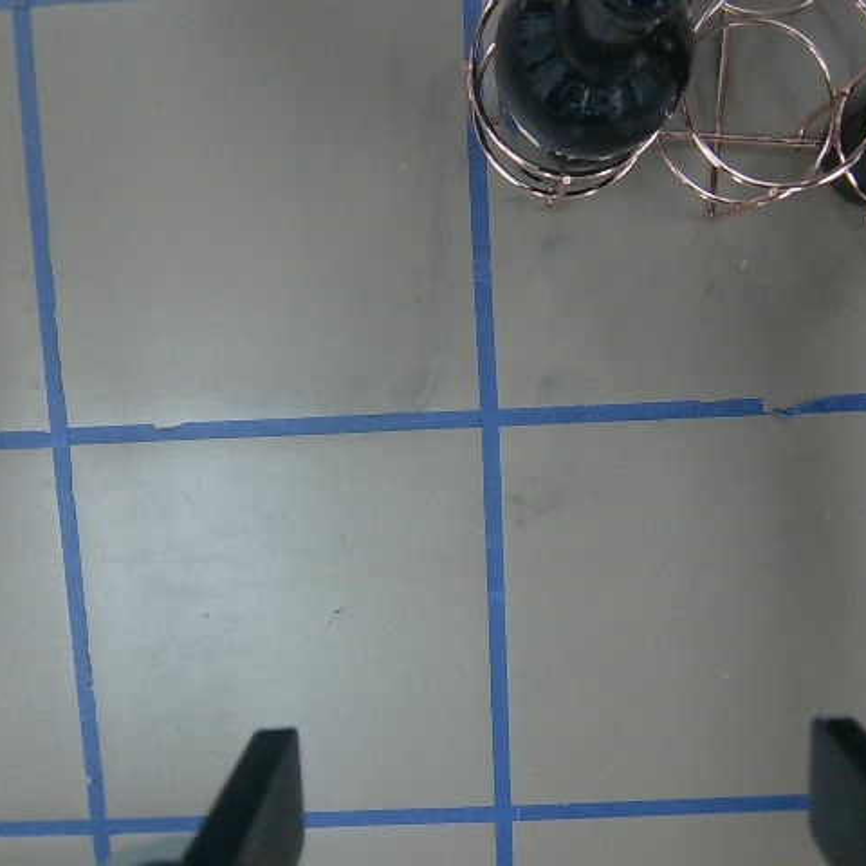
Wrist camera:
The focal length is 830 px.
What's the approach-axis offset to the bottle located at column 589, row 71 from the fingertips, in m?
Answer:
Looking down the gripper's axis, the fingertips are behind the bottle located at column 589, row 71 by 0.132 m.
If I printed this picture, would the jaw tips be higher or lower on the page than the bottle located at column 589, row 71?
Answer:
The jaw tips are lower in the picture.
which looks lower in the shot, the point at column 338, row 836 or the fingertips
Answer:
In the shot, the point at column 338, row 836 appears lower than the fingertips.
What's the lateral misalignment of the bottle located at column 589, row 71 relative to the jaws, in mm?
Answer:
The side-to-side move that centers the gripper on the bottle located at column 589, row 71 is 21 mm to the right.
